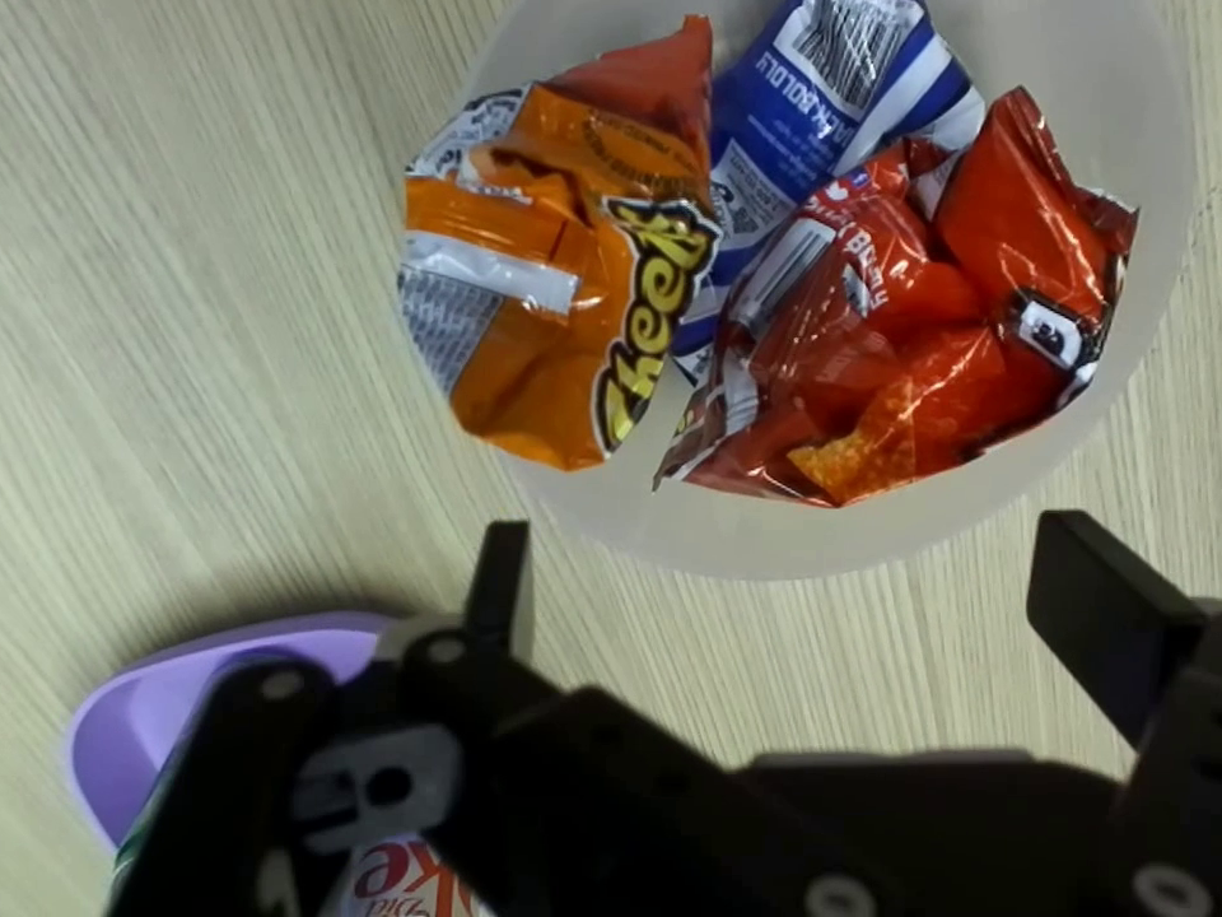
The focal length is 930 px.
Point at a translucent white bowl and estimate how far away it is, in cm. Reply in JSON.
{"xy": [1083, 49], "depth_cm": 30.4}
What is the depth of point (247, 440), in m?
0.358
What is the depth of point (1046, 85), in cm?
30.9
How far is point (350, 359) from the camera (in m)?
0.345
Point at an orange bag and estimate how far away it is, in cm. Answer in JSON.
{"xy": [563, 227], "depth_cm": 19.3}
